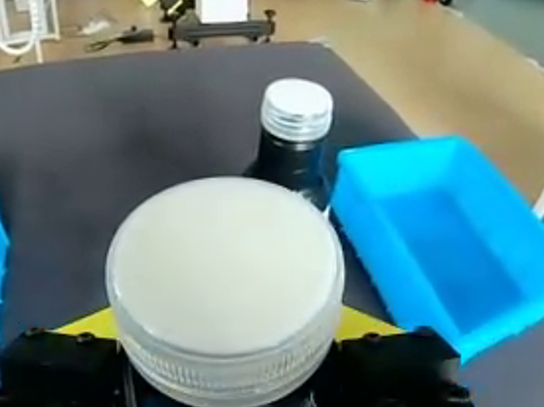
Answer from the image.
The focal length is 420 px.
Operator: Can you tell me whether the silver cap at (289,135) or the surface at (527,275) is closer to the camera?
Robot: Going with the silver cap at (289,135).
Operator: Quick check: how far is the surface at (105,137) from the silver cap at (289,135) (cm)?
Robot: My estimate is 35.5 cm.
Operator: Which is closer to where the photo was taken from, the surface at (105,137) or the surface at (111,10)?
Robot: The surface at (105,137) is the nearer one.
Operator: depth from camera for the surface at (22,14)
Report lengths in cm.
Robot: Maybe 262.3 cm.
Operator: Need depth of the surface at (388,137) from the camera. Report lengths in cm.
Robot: Looks like 56.6 cm.
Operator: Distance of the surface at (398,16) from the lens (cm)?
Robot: 335.7 cm or so.
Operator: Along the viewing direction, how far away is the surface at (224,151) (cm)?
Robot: Around 50.7 cm.
